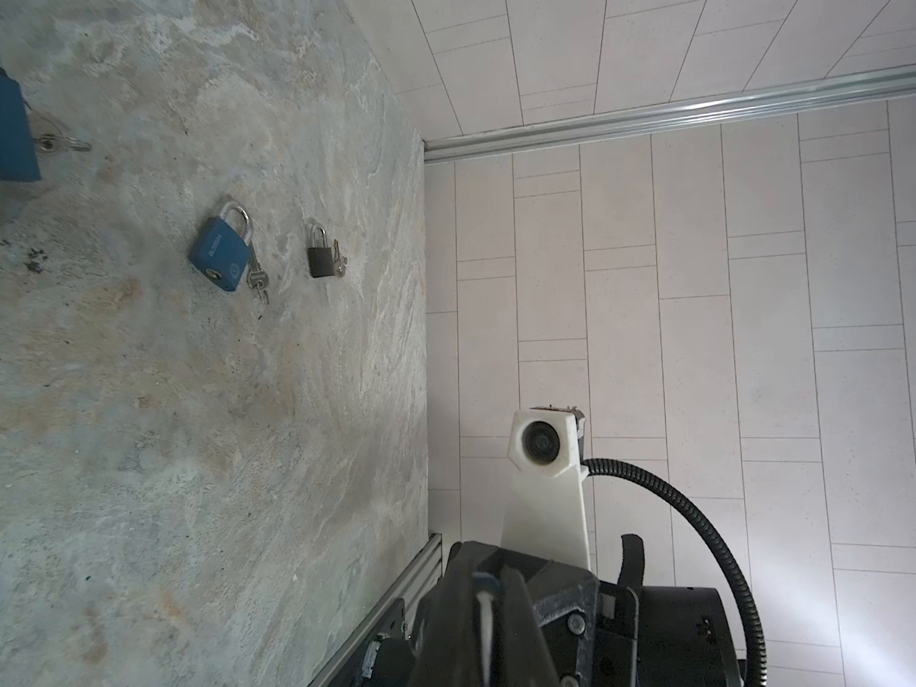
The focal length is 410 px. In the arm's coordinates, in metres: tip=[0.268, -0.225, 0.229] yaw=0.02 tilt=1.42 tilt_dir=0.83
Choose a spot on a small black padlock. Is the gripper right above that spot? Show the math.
Small black padlock: pixel (319, 254)
Going straight down, the gripper lands at: (464, 582)
Gap right in the image: about 0.220 m (as if seen from straight overhead; perspective puts the point's pixel left of the landing spot)
Gap up in the image: about 0.238 m
Image right, in the arm's axes = (cos(yaw), sin(yaw)) = (cos(0.02), sin(0.02)) = (1.000, 0.020)
Image up, in the arm's axes = (-sin(yaw), cos(yaw)) = (-0.020, 1.000)
Move = gap right * image right + gap up * image up = 0.220 * (1.000, 0.020) + 0.238 * (-0.020, 1.000) = (0.215, 0.242) m
Target = tip + move = (0.268, -0.225) + (0.215, 0.242) = (0.483, 0.017) m
Distance to move = sqrt(0.215^2 + 0.242^2) = 0.324 m
Lined up (within 0.02 m)? 0.324 >= 0.02, so no
